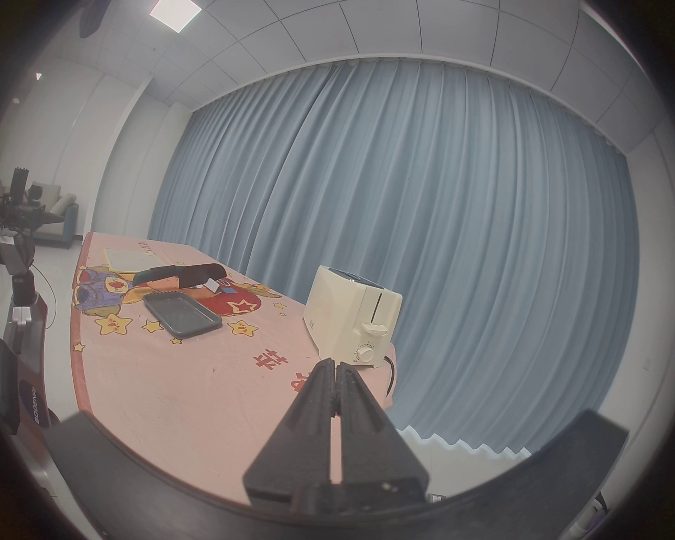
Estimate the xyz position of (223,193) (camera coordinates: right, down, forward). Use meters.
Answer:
(-1.106, -0.739, 1.519)

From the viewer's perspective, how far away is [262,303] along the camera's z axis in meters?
0.495

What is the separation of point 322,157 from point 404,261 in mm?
932

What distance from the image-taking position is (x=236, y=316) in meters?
0.365

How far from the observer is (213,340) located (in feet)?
0.832

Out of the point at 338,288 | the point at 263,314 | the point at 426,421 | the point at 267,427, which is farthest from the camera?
the point at 426,421

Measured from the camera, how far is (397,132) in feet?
3.348

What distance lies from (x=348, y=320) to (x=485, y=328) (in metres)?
0.960

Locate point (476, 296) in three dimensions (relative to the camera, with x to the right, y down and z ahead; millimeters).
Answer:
(753, 143, 839)

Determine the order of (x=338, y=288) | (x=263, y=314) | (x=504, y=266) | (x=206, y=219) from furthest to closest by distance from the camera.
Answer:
(x=206, y=219) → (x=504, y=266) → (x=263, y=314) → (x=338, y=288)

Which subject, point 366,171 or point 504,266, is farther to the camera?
point 366,171

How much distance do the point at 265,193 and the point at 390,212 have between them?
0.933 metres

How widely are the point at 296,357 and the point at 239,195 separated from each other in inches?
63.31

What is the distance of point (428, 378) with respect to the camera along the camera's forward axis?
2.930 feet

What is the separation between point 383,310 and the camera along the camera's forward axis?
1.064 feet

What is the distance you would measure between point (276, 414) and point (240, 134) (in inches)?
91.62

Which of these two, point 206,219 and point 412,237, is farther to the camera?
point 206,219

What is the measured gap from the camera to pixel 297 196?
3.973ft

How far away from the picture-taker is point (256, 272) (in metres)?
1.299

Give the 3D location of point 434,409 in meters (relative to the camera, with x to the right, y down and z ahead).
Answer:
(0.594, 0.859, 0.870)

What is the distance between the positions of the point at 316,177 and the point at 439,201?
0.832 metres

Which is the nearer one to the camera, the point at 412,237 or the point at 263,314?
the point at 263,314

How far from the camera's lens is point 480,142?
32.13 inches
